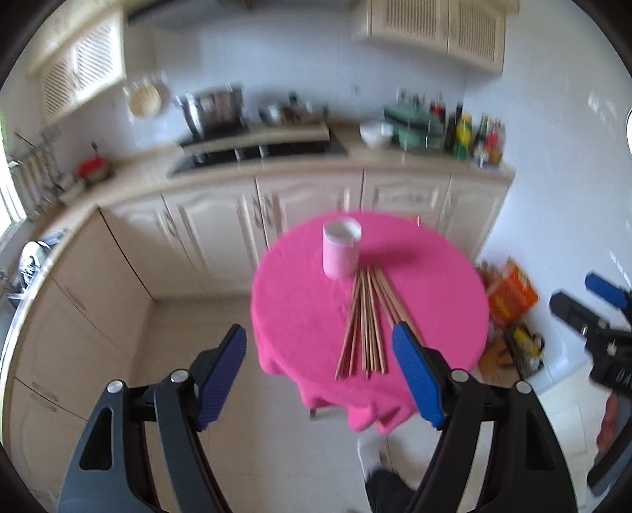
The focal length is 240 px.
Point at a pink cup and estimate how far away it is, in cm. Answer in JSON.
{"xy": [343, 234], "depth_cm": 50.2}
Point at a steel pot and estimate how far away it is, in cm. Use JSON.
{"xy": [213, 109], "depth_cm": 77.5}
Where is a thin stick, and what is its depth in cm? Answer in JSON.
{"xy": [356, 280], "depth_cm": 53.1}
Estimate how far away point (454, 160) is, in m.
0.95
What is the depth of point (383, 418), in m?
0.34
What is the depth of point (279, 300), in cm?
49.9
